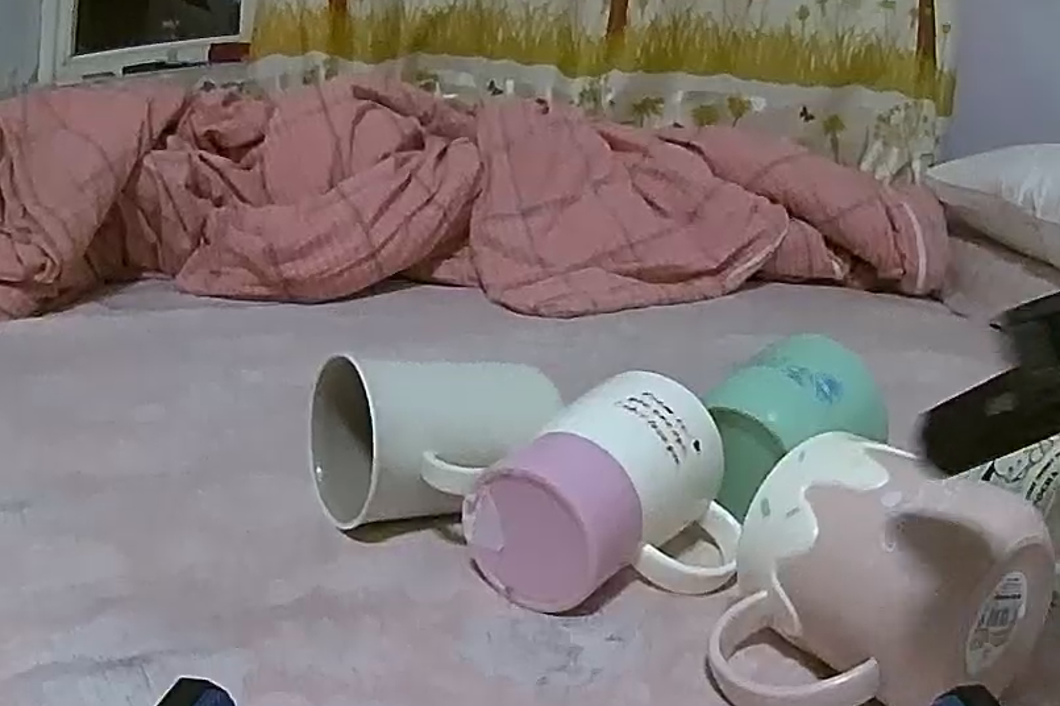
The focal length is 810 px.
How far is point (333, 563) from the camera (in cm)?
34.1
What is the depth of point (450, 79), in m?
1.211
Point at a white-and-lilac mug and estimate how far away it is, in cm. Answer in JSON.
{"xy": [581, 484], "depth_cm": 30.9}
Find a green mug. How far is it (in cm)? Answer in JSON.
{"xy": [792, 398], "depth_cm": 38.0}
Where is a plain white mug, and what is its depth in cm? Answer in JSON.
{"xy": [410, 431], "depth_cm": 34.9}
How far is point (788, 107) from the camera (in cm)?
122.9
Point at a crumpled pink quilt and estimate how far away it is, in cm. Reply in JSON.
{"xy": [383, 207], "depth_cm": 94.0}
